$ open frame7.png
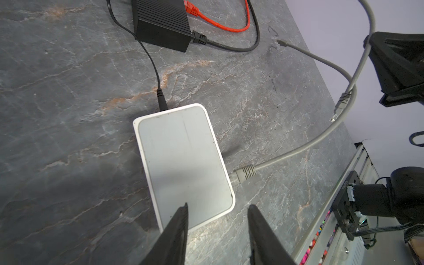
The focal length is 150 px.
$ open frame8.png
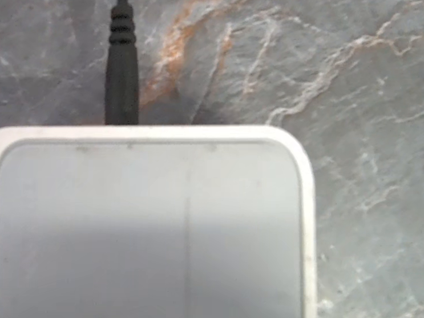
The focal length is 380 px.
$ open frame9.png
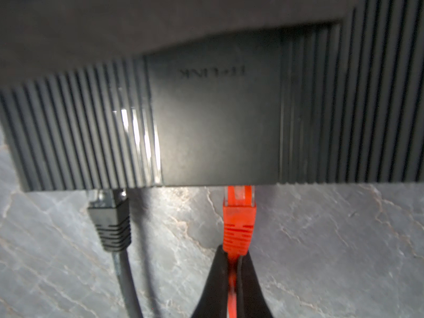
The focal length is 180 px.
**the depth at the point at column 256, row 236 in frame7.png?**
That's 73 mm.

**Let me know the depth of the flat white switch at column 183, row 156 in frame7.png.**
About 145 mm from the camera.

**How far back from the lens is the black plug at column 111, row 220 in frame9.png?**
I'd estimate 84 mm.

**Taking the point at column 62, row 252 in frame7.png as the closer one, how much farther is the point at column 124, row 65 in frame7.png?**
Estimated 63 mm.

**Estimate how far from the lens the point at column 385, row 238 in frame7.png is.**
Approximately 411 mm.

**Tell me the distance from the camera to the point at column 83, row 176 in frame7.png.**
Roughly 122 mm from the viewpoint.

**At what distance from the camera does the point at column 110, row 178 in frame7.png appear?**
I'd estimate 131 mm.

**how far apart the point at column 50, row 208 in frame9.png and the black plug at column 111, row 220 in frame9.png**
Looks like 49 mm.

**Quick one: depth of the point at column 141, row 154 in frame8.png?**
75 mm, roughly.

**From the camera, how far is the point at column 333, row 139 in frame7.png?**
I'd estimate 424 mm.

